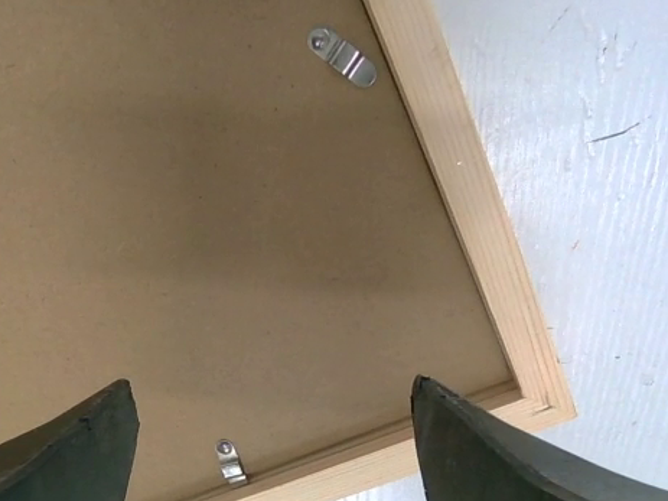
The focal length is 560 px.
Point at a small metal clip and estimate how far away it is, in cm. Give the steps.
Location: (334, 51)
Opposite edges: (312, 32), (374, 81)
Span in the image = √((374 - 312)² + (81 - 32)²) = 79 px
Actual span ≈ 2.4 cm
Depth = focal length · actual span / span in the image = 560 · 2.4 / 79 = 17.0 cm
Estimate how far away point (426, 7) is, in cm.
16.4
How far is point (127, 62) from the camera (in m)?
0.177
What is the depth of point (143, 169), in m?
0.186
